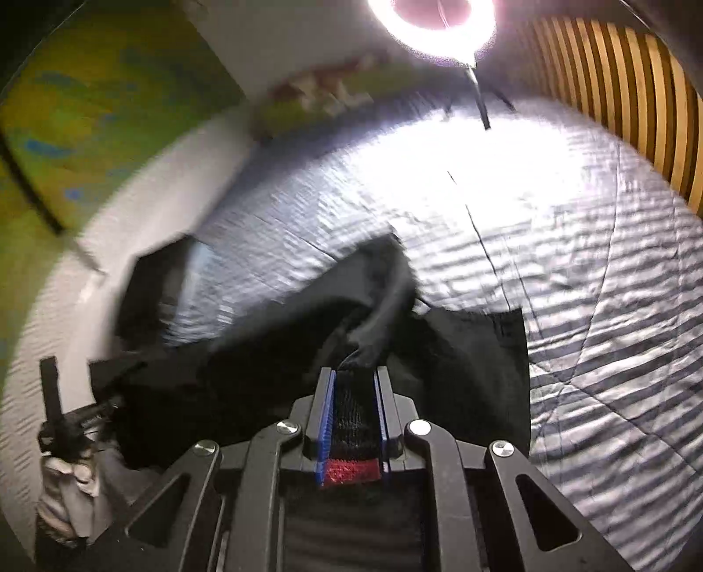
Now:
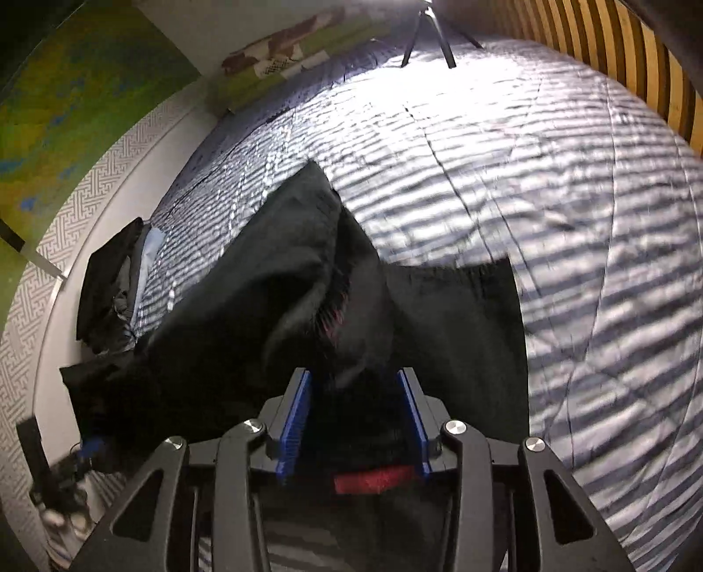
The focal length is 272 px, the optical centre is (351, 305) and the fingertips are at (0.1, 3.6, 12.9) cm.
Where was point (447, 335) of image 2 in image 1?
[475, 360]
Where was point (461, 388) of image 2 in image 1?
[484, 397]
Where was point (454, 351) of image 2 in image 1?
[480, 371]
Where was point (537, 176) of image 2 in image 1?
[549, 244]
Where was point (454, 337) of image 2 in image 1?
[480, 362]
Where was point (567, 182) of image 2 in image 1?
[571, 250]
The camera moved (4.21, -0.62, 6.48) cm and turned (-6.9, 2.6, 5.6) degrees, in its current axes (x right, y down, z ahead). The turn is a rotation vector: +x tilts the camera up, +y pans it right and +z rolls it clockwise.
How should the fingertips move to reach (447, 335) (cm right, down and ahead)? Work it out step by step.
Match in image 1: (475, 360)
Lens distortion: too large to triangulate
Depth ≈ 15.2 cm
Right of the camera ≈ 5.6 cm
Down from the camera ≈ 1.7 cm
Offset = (right, down, depth) - fingertips = (5.6, 1.7, 15.2) - (0.1, 3.6, 12.9) = (5.5, -1.9, 2.3) cm
Between the fingers? no
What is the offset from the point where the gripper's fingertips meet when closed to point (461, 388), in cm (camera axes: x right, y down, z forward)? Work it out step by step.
Match in image 1: (484, 397)
Lens distortion: too large to triangulate
Depth ≈ 13.6 cm
Right of the camera ≈ 6.0 cm
Down from the camera ≈ 4.5 cm
Offset = (right, down, depth) - fingertips = (6.0, 4.5, 13.6) - (0.1, 3.6, 12.9) = (5.9, 0.9, 0.7) cm
Between the fingers? no
